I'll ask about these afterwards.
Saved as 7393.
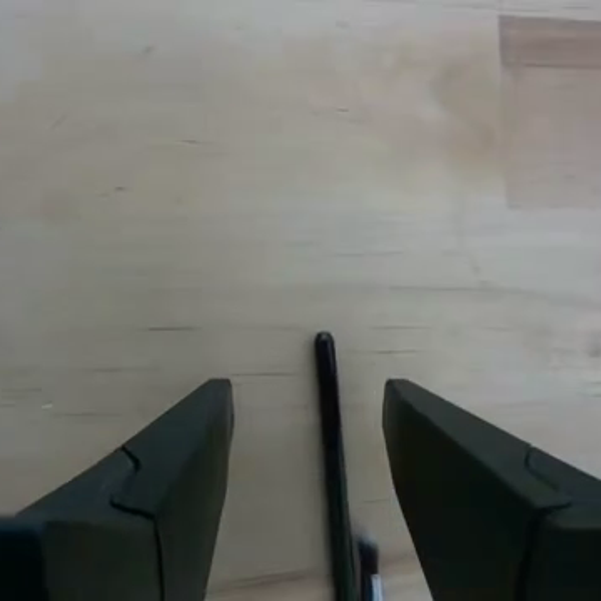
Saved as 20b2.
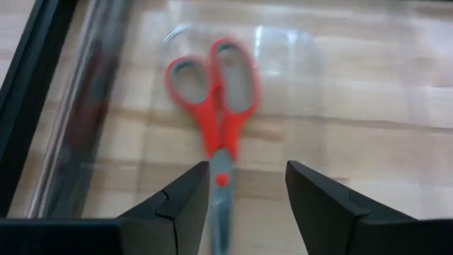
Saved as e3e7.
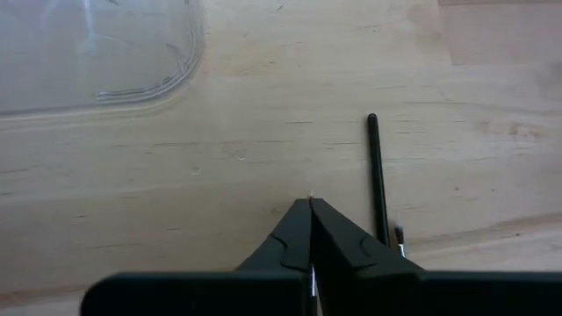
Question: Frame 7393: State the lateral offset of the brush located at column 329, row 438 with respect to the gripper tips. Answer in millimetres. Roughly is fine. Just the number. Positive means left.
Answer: -4

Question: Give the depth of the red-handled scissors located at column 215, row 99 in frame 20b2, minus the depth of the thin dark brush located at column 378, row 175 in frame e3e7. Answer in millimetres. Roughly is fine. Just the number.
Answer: 74

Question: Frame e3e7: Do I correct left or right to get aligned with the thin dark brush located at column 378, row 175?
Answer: right

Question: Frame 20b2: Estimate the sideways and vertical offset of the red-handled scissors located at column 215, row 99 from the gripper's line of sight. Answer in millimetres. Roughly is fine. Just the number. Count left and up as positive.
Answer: (21, 15)

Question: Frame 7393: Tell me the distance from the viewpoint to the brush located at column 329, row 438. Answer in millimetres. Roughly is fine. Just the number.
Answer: 109

